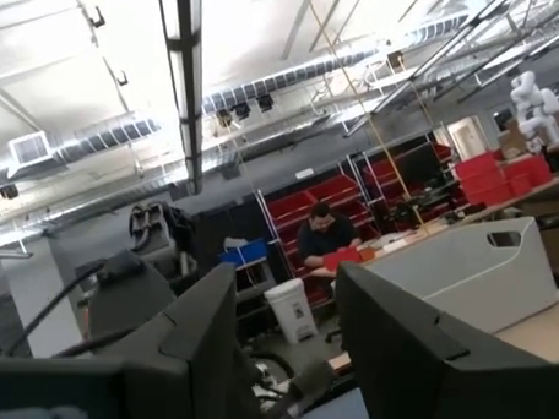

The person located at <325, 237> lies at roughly 308 centimetres from the camera.
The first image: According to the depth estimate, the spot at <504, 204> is 259 centimetres from the camera.
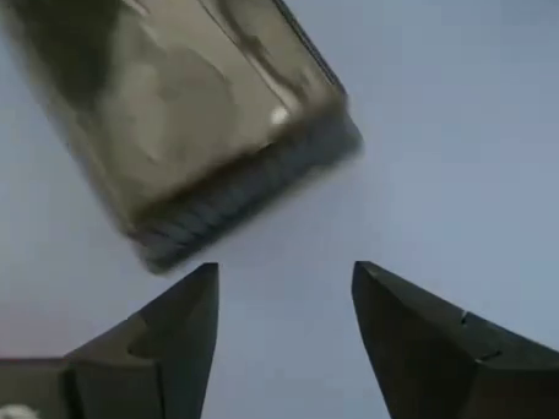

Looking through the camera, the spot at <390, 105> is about 18 centimetres away.
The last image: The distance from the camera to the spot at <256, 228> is 18 centimetres.
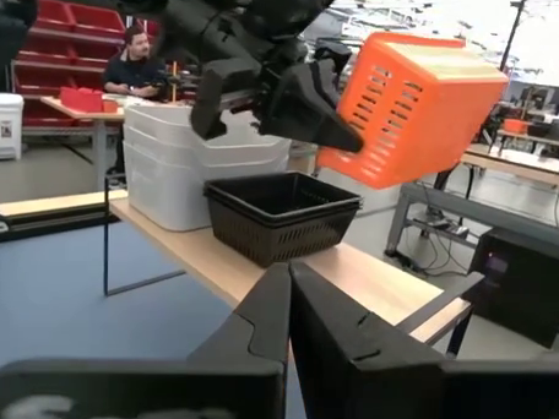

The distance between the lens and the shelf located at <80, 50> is 346 centimetres.
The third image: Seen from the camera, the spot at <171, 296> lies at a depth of 58 centimetres.
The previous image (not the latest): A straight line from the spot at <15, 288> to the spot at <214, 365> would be 10 centimetres long.
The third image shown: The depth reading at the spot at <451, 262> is 303 centimetres.
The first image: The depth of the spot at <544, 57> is 477 centimetres.
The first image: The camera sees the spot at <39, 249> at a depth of 446 centimetres.
